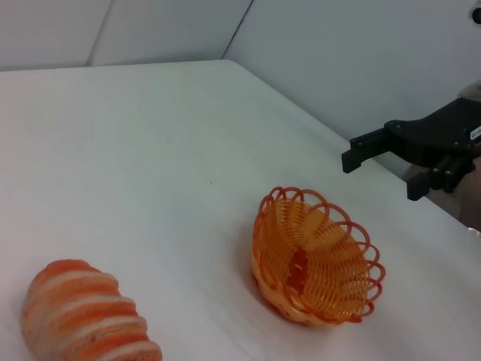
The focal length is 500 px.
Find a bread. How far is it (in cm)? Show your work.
Location: (87, 314)
Endpoints: (21, 310), (136, 310)
Size in pixels = 136 - 21 = 115 px
Real size ≈ 6.5 cm
Depth = focal length × real size / size in pixels = 500 × 6.5 / 115 = 28.3 cm
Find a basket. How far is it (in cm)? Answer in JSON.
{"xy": [340, 261], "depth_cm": 49.2}
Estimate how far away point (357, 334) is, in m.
0.45
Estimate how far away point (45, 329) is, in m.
0.27
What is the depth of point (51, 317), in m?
0.28
